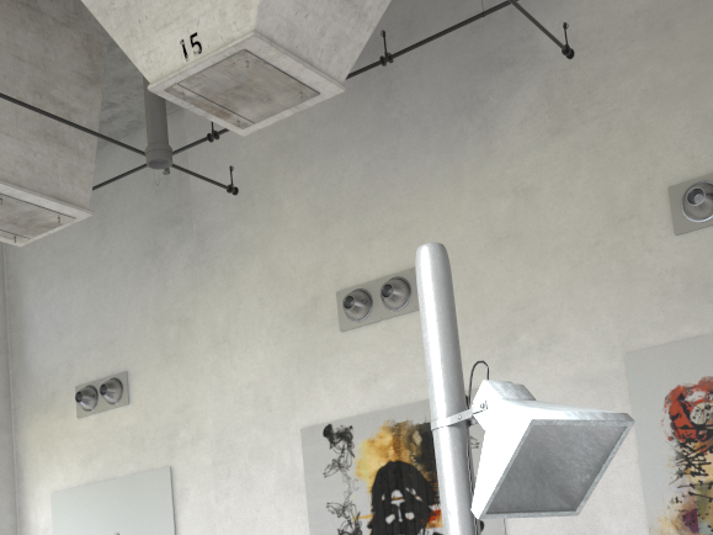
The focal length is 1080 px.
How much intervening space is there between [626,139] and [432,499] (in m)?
3.90

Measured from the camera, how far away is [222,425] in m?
12.7

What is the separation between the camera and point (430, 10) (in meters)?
12.3

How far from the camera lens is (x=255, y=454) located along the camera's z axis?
12.3 metres

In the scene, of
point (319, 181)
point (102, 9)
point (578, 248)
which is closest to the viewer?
point (102, 9)

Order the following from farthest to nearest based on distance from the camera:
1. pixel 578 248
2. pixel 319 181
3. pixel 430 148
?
pixel 319 181 > pixel 430 148 > pixel 578 248

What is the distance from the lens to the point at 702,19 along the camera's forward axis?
10.5 m

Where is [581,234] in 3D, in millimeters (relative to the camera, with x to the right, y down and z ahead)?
(2139, -284, 10699)

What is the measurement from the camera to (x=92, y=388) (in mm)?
14683

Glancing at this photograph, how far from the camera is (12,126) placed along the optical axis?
402 inches

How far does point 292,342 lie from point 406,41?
346 centimetres

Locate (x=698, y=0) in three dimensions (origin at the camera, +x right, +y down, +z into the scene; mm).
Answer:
(3070, -2338, 10600)

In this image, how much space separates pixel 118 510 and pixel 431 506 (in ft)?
16.6

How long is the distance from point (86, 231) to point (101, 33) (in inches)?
174

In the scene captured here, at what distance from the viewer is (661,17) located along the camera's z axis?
1077 cm

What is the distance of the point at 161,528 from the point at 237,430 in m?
2.01

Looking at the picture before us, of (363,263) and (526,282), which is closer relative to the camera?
(526,282)

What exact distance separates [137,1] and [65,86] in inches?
92.3

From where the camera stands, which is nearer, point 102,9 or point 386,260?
point 102,9

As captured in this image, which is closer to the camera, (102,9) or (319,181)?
(102,9)

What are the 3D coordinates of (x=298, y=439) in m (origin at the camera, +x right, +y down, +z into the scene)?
(-0.64, 1.91, 12.04)

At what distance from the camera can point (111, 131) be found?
50.0ft

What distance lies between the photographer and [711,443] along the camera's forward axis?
9.52 meters
